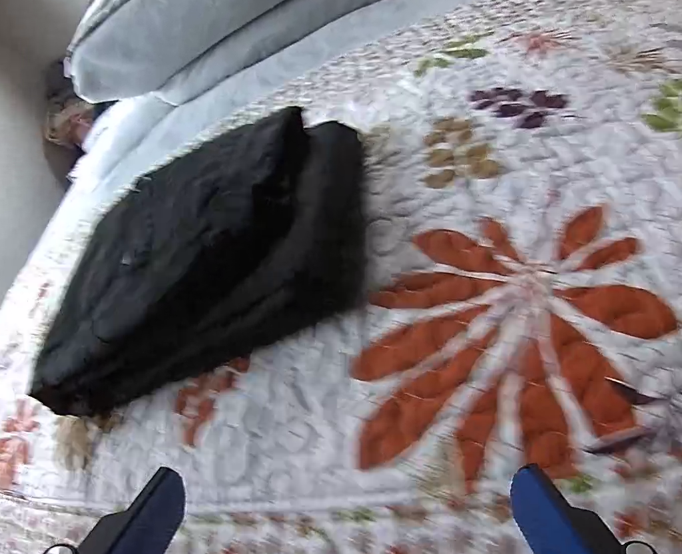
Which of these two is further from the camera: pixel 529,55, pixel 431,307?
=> Pixel 529,55.
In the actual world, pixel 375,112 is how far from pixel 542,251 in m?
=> 0.266 meters.
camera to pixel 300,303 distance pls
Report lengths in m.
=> 0.221 meters.
